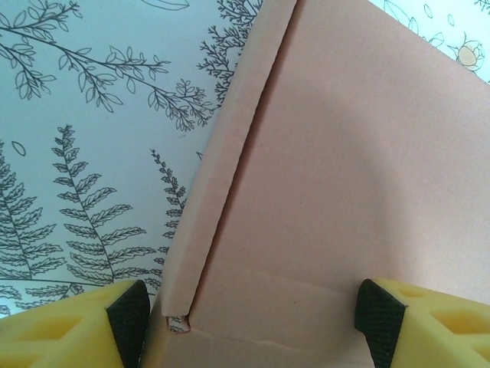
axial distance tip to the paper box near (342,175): 0.3 inches
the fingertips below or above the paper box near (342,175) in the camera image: below
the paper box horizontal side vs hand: right
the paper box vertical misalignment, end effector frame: up: 1.5 inches
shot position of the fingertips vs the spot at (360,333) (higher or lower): higher
